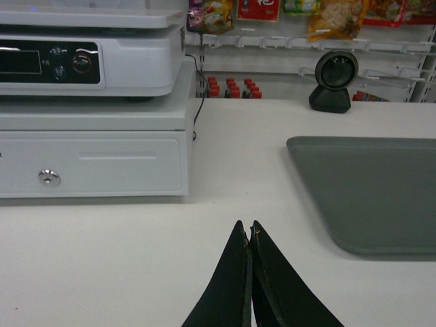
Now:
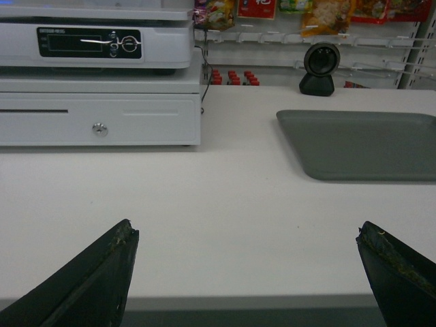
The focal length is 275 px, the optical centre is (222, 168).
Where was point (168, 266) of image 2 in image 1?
out of view
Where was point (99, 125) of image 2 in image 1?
[48, 172]
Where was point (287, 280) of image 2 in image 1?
out of view
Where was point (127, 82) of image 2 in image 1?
[81, 116]
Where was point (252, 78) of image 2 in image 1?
[253, 87]
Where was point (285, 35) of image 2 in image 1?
[289, 39]
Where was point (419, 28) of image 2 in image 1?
out of view
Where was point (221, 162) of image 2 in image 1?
[217, 222]
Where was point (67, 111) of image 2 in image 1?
[1, 155]
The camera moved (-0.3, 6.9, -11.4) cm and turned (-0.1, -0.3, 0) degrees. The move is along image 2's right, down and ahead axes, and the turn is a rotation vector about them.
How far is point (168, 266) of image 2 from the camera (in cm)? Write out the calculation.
Match in image 1: out of view, so can't triangulate
Depth by eye ≈ 24.9 cm
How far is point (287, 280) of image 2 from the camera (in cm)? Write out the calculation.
Match in image 1: out of view, so can't triangulate
Depth by eye ≈ 23.8 cm
